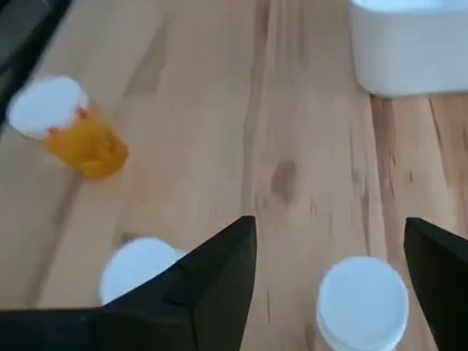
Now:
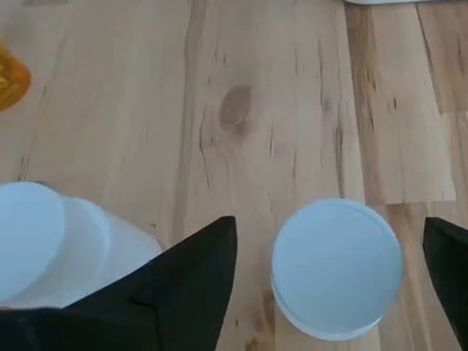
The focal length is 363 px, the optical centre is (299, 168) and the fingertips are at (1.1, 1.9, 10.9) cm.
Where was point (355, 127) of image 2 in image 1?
[379, 197]
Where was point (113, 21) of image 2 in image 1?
[189, 109]
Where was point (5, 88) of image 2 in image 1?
[110, 161]
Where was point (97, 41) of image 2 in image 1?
[177, 125]
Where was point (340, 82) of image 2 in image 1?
[366, 158]
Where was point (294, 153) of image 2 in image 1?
[330, 217]
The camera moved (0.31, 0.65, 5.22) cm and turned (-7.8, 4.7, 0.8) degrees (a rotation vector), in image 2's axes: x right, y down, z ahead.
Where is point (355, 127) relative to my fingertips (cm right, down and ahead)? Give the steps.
In image 1: (379, 197)
Lens distortion: small, but the shift is too small to rely on once the turn is undone
Estimated depth: about 19.1 cm
Right of the camera = (x - centre x) * depth / focal length = (355 - 299) * 19.1 / 363 = 2.9 cm
Down from the camera = (y - centre y) * depth / focal length = (127 - 168) * 19.1 / 363 = -2.2 cm
Offset = (right, down, depth) - fingertips = (2.9, -2.2, 19.1) - (1.1, 1.9, 10.9) = (1.8, -4.1, 8.2) cm
Is that point where the fingertips would close? no
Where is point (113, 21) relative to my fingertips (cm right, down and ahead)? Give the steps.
In image 1: (189, 109)
Lens distortion: small
With the camera's turn undone = (189, 109) rotated by (7.8, -4.7, -0.8) degrees = (150, 56)
Disparity in x = 150 - 113 = 37 px
Pixels from centre = 150 - 299 = -149 px
Depth = (focal length * move right - pixels from centre * move ahead) / disparity = (363 * 0.31 - (-149) * 5.22) / 37 = (112.53 - (-777.78)) / 37 = 890.31 / 37 = 24.1 cm
Right of the camera: about -12.5 cm
Down from the camera: about -9.9 cm
Offset = (right, down, depth) - fingertips = (-12.5, -9.9, 24.1) - (1.1, 1.9, 10.9) = (-13.6, -11.8, 13.2) cm
Is that point where the fingertips would close? no
